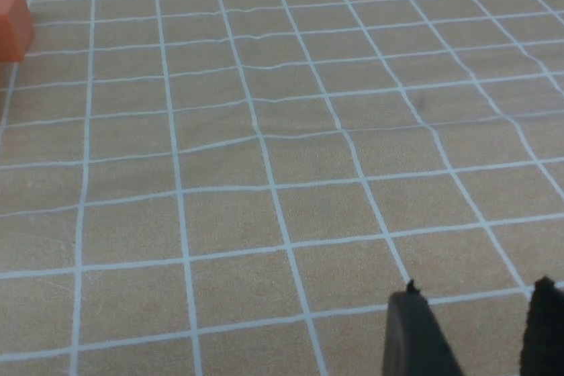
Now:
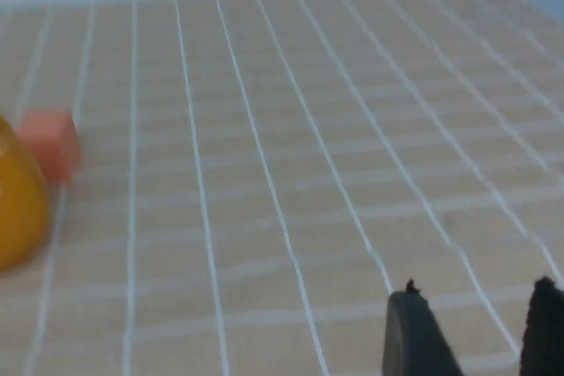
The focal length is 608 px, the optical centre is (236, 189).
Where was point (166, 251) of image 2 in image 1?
[124, 126]
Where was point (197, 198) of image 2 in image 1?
[159, 76]
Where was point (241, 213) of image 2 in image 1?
[205, 91]
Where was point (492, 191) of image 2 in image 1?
[469, 74]
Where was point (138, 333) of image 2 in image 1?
[91, 202]
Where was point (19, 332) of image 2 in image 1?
out of view
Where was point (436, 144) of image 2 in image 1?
[414, 30]
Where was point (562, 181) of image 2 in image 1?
[541, 66]
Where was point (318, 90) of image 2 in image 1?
out of view
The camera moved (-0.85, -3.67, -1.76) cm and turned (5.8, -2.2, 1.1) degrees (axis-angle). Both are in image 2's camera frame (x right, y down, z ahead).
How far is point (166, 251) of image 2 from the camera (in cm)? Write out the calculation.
Match in image 1: (124, 126)
Lens distortion: small
With the camera's turn undone = (124, 126) rotated by (-5.8, 2.2, -1.1) degrees = (148, 190)
Shift in y = 190 - 251 = -61 px
Pixels from centre = 190 - 189 = 1 px
Depth = (focal length · move down - pixels from centre · move ahead) / shift = (608 · (-3.67) - 1 · (-1.76)) / (-61) = (-2231.36 - (-1.76)) / (-61) = -2229.6 / (-61) = 36.6 cm
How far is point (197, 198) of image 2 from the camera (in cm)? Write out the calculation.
Match in image 1: (159, 76)
Lens distortion: small
With the camera's turn undone = (159, 76) rotated by (-5.8, 2.2, -1.1) degrees = (182, 140)
Shift in y = 140 - 198 = -58 px
Pixels from centre = 140 - 189 = -49 px
Depth = (focal length · move down - pixels from centre · move ahead) / shift = (608 · (-3.67) - (-49) · (-1.76)) / (-58) = (-2231.36 - 86.24) / (-58) = -2317.6 / (-58) = 40.0 cm
